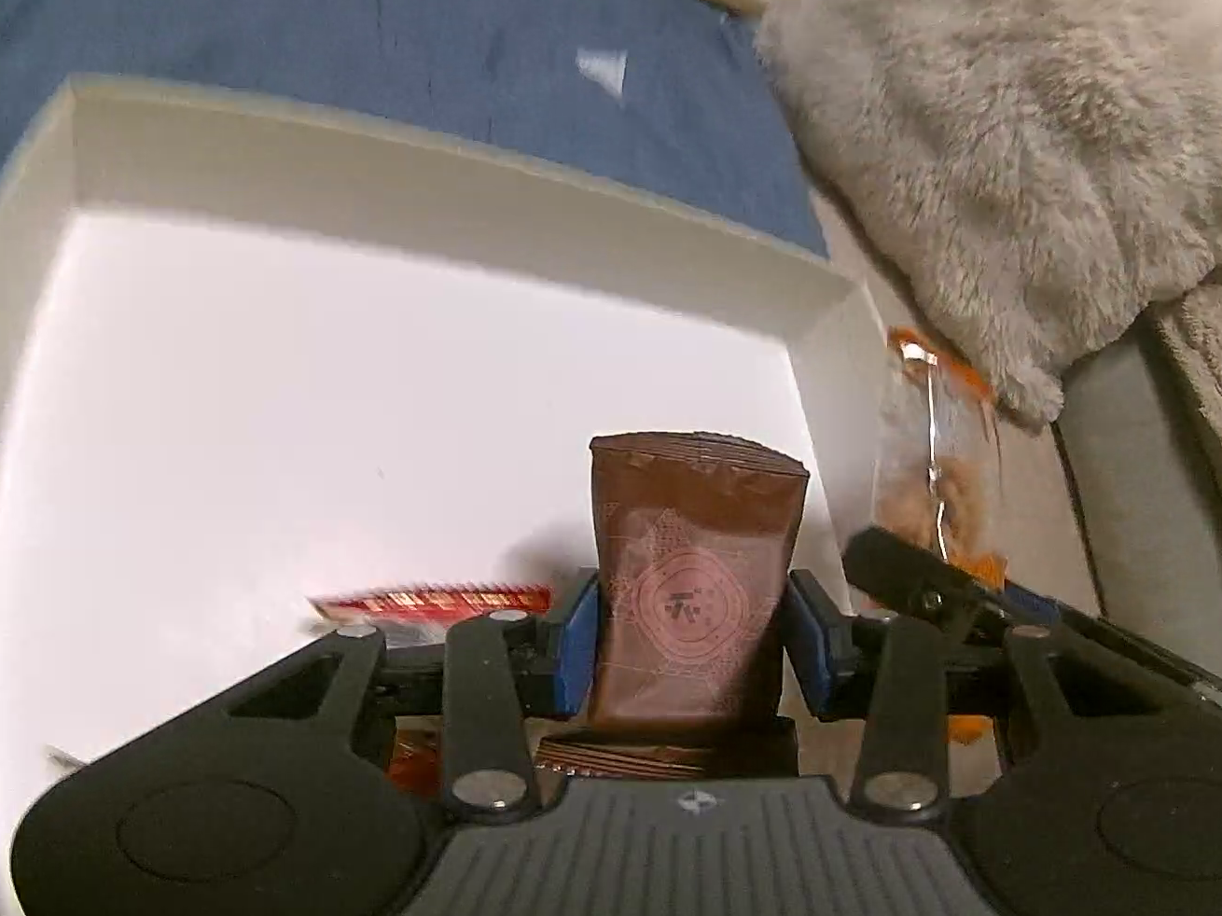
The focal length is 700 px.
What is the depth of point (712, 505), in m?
0.139
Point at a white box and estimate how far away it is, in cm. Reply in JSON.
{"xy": [264, 355], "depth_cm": 18.1}
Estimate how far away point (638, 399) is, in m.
0.261
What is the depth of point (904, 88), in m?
0.380
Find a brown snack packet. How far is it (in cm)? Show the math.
Pixel: (694, 516)
Opposite edges: (601, 585), (784, 586)
Size in the image = sqrt((784 - 601)^2 + (586 - 585)^2) = 183 px
True size ≈ 3.6 cm
Distance from the camera = focal length * true size / size in the image = 700 * 3.6 / 183 = 13.8 cm
